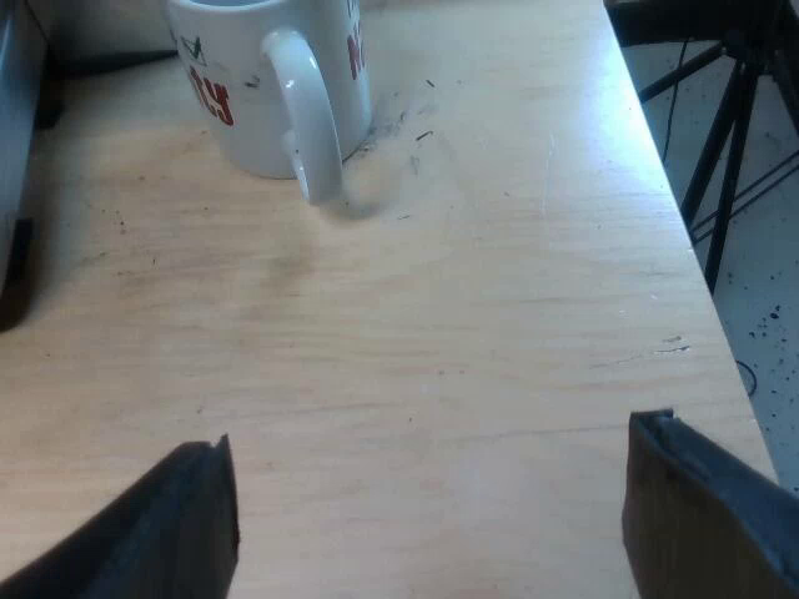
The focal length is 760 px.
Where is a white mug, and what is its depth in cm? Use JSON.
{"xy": [276, 68], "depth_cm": 29.1}
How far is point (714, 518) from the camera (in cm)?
8.6
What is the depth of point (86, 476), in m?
0.297
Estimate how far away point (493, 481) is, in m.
0.286
